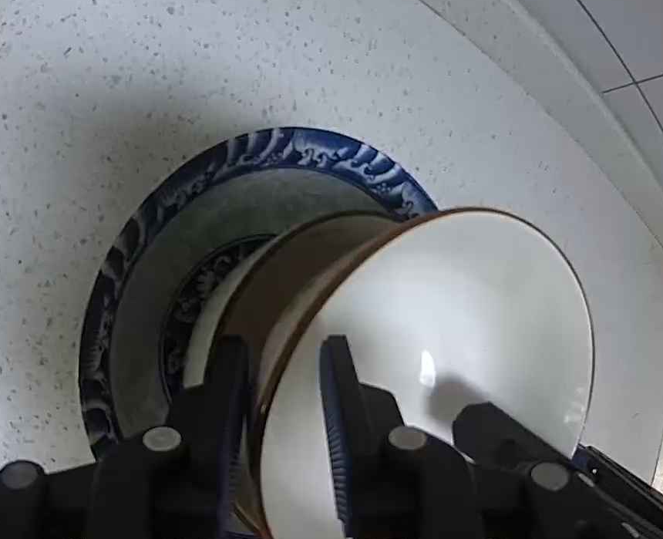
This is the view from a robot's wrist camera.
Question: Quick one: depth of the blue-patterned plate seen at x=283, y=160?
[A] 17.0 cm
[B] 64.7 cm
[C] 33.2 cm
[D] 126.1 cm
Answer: [A] 17.0 cm

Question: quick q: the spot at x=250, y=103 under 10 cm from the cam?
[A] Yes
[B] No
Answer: [B] No

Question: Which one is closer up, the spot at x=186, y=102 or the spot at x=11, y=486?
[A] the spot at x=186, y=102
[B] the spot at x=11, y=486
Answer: [B] the spot at x=11, y=486

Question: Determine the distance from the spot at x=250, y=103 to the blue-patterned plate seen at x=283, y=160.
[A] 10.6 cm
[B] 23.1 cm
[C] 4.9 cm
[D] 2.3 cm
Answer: [C] 4.9 cm

